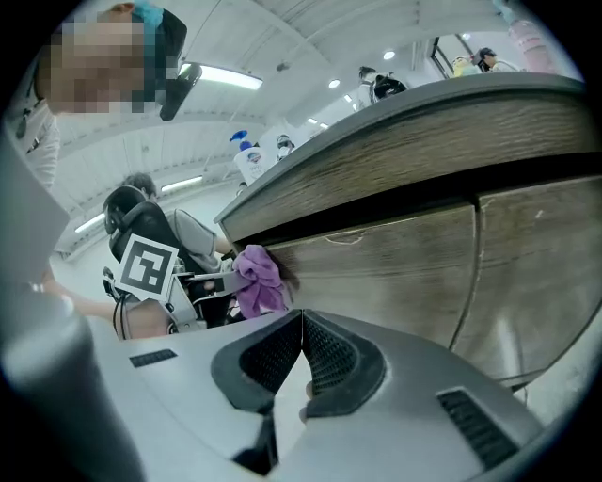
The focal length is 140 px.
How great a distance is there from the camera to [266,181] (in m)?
0.158

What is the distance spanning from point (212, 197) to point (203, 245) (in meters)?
4.571

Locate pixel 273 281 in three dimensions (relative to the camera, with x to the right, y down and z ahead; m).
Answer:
(-0.050, 0.067, 0.232)

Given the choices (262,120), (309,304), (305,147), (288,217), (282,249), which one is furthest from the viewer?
(262,120)

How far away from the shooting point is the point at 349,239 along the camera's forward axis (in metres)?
0.149

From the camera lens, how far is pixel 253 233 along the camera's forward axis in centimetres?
23.1

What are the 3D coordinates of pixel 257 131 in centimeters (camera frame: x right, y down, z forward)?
(-109.8, -264.1, 283.6)

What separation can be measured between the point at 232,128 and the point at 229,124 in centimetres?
36.1

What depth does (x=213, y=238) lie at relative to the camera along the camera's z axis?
657 millimetres

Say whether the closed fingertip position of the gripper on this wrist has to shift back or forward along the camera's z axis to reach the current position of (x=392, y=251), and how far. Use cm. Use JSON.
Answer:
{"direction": "forward", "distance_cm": 2.3}

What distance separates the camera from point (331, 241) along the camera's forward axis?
163mm

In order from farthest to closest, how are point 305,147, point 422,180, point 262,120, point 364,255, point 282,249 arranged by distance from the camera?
point 262,120
point 282,249
point 364,255
point 305,147
point 422,180

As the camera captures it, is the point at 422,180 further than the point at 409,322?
No

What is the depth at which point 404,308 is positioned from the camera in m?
0.150

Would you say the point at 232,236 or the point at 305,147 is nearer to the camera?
the point at 305,147

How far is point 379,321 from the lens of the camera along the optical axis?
183mm

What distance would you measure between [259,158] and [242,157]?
4.0cm

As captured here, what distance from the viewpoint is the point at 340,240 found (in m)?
0.155

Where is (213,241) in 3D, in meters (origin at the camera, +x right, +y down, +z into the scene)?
(-0.453, -0.003, 0.660)

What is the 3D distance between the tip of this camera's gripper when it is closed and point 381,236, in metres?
0.104

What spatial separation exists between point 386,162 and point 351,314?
0.211 metres

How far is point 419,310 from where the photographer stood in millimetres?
140

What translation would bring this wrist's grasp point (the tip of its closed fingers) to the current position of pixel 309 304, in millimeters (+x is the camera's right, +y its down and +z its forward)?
(19, 62, 145)

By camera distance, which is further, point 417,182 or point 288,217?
point 288,217

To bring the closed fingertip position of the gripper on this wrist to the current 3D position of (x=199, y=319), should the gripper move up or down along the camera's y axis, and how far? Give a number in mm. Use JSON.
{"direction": "down", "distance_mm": 54}

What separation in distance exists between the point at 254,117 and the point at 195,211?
3.197 meters

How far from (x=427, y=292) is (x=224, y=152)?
181.88 inches
